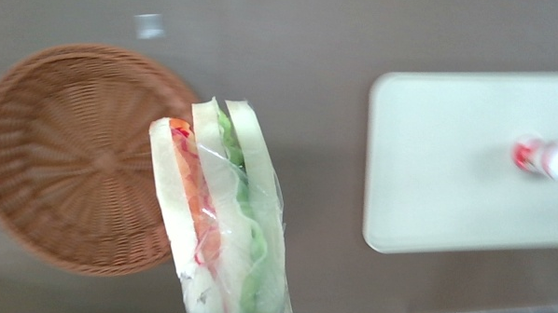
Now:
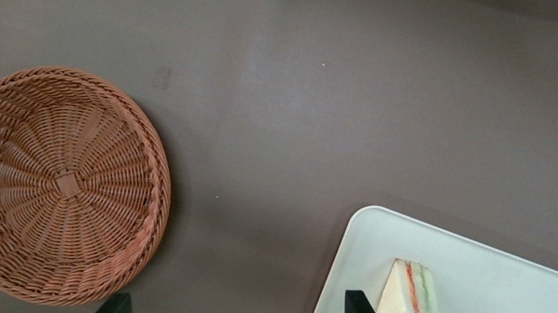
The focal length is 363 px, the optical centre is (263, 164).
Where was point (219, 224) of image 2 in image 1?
hidden
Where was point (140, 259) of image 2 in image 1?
hidden
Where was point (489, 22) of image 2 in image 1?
out of view
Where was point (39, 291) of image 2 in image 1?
[126, 262]
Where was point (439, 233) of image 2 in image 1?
[451, 80]
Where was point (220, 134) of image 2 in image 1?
[230, 61]
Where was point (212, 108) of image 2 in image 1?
[212, 38]
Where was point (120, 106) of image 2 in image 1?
[129, 65]
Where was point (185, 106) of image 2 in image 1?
[186, 46]
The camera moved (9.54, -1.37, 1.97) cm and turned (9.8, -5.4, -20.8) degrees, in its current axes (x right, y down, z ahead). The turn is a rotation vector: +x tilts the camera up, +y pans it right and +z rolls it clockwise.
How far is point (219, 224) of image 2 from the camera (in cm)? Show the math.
In image 1: hidden, so can't triangulate
Depth ≈ 48.5 cm
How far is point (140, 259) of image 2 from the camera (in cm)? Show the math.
In image 1: hidden, so can't triangulate
Depth ≈ 43.4 cm
